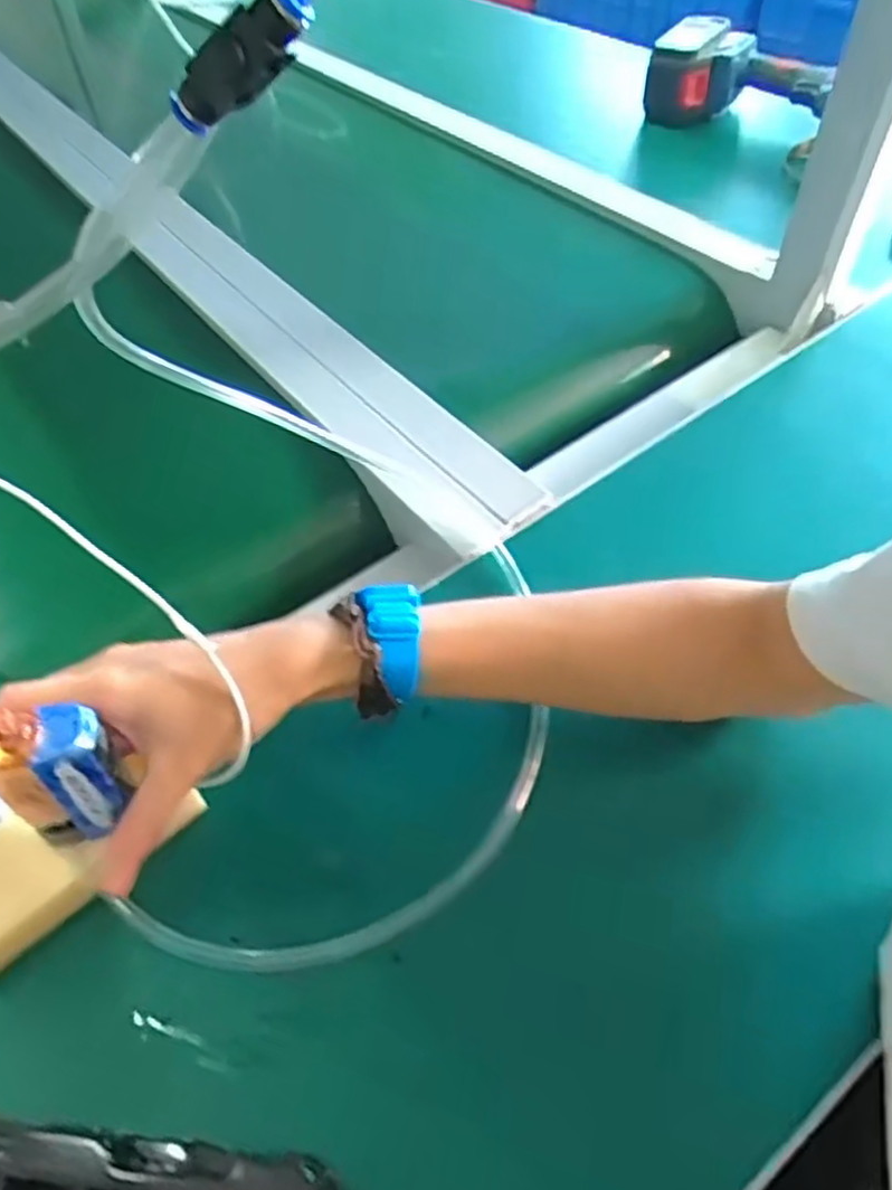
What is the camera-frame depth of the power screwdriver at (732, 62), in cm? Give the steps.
Opposite edges: (645, 75), (834, 74)
Real size parallel to the image plane ≈ 20.0 cm
Apparent size = √((834 − 645)² + (75 − 74)²) = 189 px
Focal length ≈ 810 px
Distance = focal length × real size ÷ apparent size = 810 × 20.0 ÷ 189 = 85.7 cm
